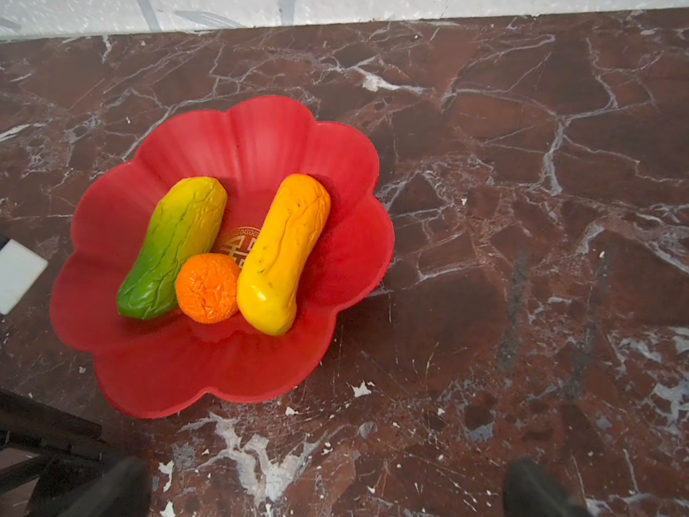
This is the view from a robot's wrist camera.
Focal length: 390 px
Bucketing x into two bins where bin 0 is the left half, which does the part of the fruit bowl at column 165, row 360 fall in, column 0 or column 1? Column 0
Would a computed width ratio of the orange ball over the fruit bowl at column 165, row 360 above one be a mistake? Yes
